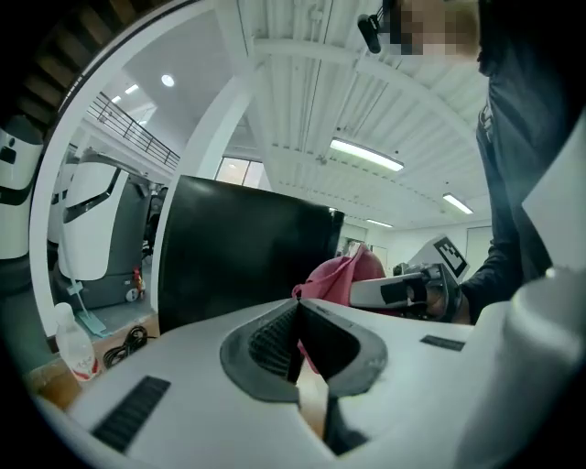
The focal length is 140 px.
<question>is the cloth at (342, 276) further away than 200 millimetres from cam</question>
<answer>nope</answer>
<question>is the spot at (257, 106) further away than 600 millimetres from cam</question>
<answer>yep</answer>
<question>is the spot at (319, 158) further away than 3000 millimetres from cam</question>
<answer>nope</answer>
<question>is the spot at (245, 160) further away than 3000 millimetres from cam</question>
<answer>yep</answer>
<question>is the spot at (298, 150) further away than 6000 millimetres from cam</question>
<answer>nope</answer>
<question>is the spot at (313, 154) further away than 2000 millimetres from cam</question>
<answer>yep</answer>
